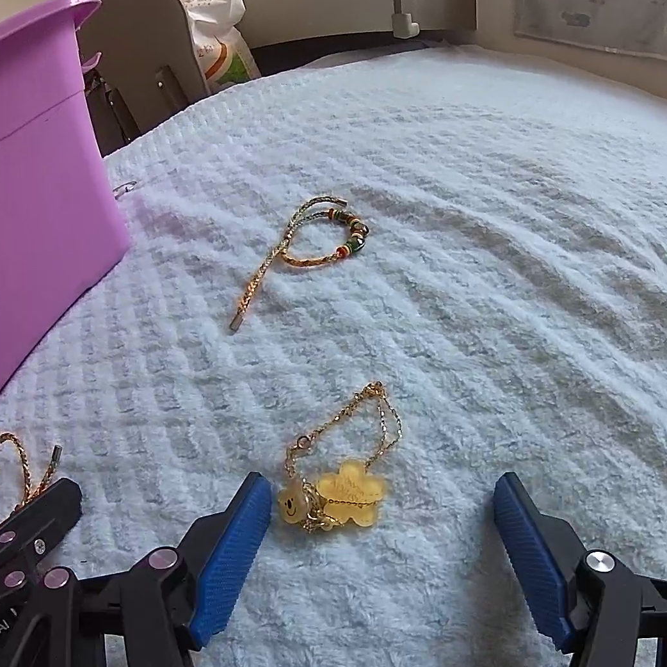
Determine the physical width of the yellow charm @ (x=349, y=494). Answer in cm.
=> Approximately 1.9 cm.
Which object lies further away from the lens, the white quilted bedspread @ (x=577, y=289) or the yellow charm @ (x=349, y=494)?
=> The white quilted bedspread, I'd say.
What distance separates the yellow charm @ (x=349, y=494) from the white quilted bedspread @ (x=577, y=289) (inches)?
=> I'd say 5.3 in.
